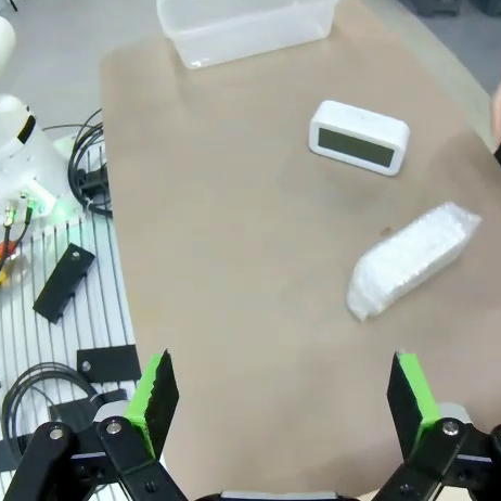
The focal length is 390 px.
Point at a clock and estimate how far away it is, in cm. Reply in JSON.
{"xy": [363, 138], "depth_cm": 50.0}
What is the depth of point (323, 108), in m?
0.519
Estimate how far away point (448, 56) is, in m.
1.921
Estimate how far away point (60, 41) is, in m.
2.282
